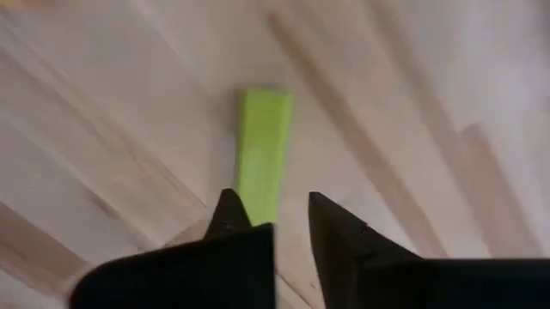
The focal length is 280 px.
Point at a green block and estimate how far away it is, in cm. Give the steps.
Position in the image: (261, 136)
Edges: (235, 155), (284, 156)
Apparent span = √((284 − 235)² + (156 − 155)²) = 49 px
Real span ≈ 2.8 cm
Depth = focal length × real span / apparent span = 280 × 2.8 / 49 = 16.0 cm
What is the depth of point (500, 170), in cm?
18.2
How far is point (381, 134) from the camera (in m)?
0.16
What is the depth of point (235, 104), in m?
0.15
